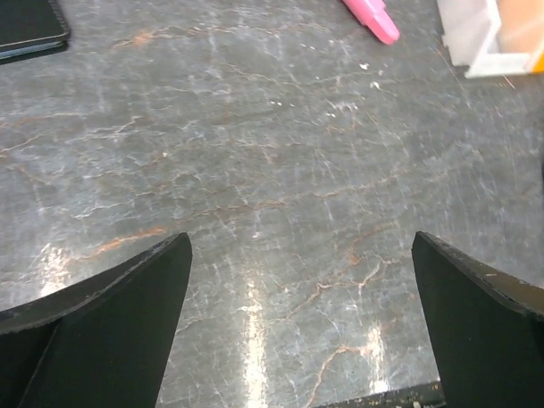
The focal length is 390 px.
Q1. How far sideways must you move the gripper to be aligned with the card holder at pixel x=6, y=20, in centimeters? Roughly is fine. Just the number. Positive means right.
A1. -22

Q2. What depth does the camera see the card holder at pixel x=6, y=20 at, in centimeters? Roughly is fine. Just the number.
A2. 28

